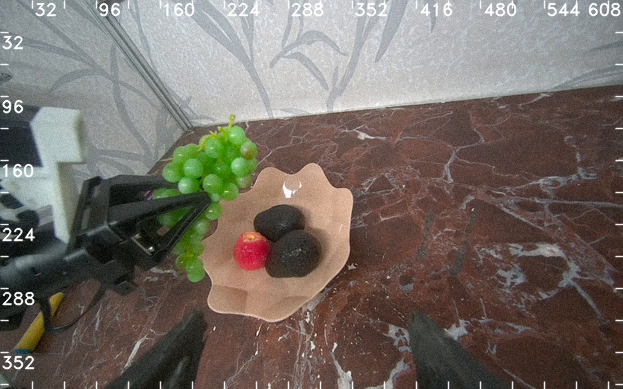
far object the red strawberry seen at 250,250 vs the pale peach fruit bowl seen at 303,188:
pale peach fruit bowl
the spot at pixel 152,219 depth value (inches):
8.5
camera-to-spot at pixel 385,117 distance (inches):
20.3
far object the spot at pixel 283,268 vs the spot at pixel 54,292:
spot at pixel 283,268
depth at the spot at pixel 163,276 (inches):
16.8
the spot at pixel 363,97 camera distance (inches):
23.0
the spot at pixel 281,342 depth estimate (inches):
11.5
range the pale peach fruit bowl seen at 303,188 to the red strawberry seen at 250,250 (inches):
5.6
